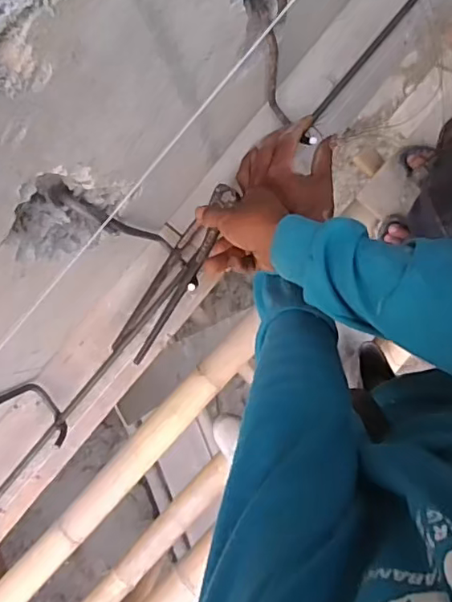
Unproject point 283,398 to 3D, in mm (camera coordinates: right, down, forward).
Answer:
(43, 74, 443)

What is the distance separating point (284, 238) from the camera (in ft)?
1.476

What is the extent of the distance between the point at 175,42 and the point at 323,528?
32.0 cm

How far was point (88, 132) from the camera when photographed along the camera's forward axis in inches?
13.20

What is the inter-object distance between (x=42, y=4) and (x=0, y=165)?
0.300 feet

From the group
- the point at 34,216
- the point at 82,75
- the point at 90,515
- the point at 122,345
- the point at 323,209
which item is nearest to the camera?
the point at 82,75

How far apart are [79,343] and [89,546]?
2377mm

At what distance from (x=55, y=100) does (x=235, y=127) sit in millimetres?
330

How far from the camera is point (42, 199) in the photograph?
0.401 m

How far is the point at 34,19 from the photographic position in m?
0.233

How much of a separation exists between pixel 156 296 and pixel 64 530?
871mm

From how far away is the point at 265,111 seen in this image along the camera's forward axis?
0.614 meters

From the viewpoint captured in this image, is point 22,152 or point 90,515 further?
point 90,515

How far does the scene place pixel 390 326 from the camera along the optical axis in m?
0.400

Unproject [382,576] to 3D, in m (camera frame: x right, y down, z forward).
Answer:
(0.080, 0.140, 0.309)

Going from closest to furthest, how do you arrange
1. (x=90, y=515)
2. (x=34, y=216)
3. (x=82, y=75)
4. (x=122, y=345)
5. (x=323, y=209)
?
(x=82, y=75)
(x=34, y=216)
(x=323, y=209)
(x=122, y=345)
(x=90, y=515)

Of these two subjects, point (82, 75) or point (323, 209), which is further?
point (323, 209)

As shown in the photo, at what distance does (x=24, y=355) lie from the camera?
542 mm

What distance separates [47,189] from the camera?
1.327ft

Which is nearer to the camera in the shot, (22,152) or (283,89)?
(22,152)

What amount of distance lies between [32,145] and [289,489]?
0.880 feet

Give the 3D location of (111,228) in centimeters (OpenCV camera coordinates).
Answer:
(-10.1, -6.5, 48.4)

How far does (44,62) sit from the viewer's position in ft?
0.842
